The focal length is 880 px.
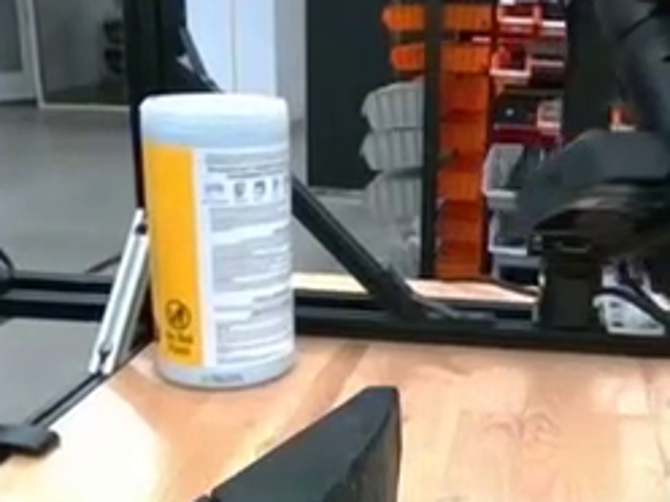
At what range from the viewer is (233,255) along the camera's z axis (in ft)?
2.167

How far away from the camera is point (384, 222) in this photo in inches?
123.48

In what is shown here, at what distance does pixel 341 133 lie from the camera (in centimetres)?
497.5

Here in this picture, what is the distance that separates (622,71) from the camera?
35.8 cm

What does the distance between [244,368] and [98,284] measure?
0.258 metres

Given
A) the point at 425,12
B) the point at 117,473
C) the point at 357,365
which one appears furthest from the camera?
the point at 425,12

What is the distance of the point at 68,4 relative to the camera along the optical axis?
576.9 centimetres

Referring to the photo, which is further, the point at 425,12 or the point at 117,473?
the point at 425,12

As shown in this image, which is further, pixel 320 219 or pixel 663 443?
pixel 320 219

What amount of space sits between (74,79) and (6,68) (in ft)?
1.342

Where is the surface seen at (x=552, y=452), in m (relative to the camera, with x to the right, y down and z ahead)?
(0.146, 0.135, 0.568)

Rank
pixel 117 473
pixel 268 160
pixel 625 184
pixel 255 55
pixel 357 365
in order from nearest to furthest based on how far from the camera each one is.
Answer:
pixel 625 184 → pixel 117 473 → pixel 268 160 → pixel 357 365 → pixel 255 55

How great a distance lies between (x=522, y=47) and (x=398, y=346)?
209.3 centimetres

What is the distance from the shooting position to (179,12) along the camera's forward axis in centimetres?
76.9

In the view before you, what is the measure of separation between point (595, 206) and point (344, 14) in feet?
15.547

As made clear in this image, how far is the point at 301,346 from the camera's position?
772 mm

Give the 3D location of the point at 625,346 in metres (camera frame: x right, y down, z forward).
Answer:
(0.254, 0.084, 0.731)

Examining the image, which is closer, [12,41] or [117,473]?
[117,473]

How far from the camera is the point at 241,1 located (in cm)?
536.6

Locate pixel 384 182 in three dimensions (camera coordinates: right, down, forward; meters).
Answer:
(0.186, -0.241, 3.094)

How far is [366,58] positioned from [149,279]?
426.6cm

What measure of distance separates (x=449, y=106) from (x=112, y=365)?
223.5cm

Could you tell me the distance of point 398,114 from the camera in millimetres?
2985
